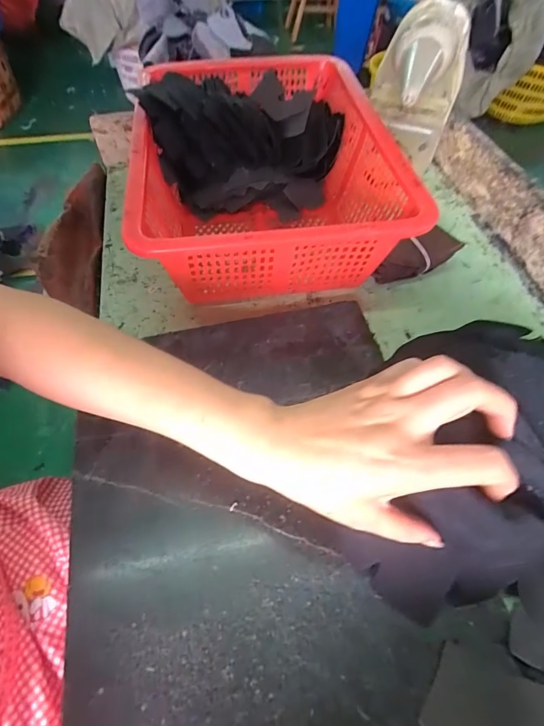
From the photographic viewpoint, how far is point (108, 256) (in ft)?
1.627

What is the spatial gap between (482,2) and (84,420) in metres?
2.541

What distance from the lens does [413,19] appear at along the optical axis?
45.7 cm

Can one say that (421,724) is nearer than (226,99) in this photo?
Yes

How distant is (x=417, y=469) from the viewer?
21.6cm

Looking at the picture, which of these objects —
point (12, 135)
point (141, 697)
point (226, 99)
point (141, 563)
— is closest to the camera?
point (141, 697)

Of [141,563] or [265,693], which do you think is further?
[141,563]

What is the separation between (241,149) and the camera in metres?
0.504

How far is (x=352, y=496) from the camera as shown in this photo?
22.9 cm

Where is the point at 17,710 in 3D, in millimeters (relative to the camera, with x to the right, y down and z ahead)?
(-198, 268, 312)

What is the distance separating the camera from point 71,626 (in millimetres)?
271

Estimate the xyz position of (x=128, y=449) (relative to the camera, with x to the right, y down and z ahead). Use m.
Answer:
(-0.124, 0.073, 0.338)

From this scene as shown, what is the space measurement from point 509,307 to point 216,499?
0.401m

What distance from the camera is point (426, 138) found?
480mm

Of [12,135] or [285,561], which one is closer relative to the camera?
[285,561]

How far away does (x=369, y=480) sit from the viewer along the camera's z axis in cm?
22.3

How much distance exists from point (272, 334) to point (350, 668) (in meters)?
0.270

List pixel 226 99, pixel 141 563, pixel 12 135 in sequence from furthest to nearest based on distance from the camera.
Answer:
pixel 12 135
pixel 226 99
pixel 141 563

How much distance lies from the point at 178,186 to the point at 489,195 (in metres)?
0.426

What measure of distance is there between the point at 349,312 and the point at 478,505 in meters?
0.234

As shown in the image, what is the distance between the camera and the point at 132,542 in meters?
0.303

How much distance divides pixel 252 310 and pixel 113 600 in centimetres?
30.4

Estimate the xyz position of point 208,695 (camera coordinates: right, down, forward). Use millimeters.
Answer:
(-41, 208, 259)
